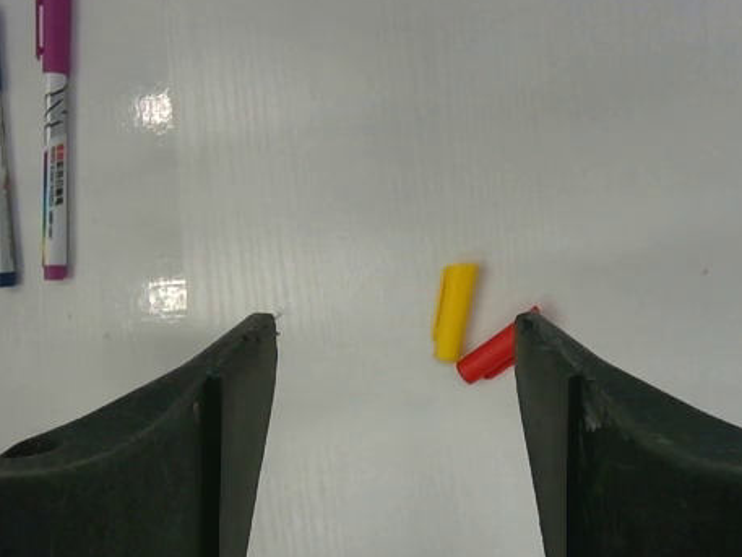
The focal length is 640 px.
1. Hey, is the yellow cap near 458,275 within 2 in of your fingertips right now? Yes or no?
no
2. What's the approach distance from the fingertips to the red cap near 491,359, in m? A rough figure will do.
about 0.05 m
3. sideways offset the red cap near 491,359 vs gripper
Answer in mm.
right by 39 mm
